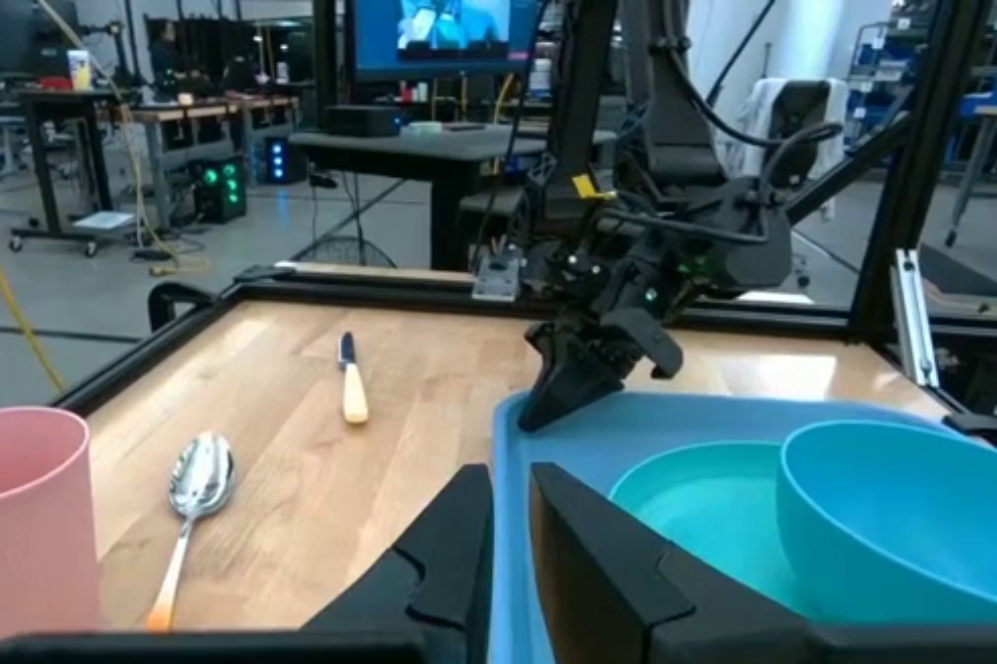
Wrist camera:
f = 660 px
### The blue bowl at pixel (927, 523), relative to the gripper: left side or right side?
right

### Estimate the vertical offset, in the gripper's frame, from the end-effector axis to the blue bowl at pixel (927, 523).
14.0 cm down

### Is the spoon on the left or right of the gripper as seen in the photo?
left

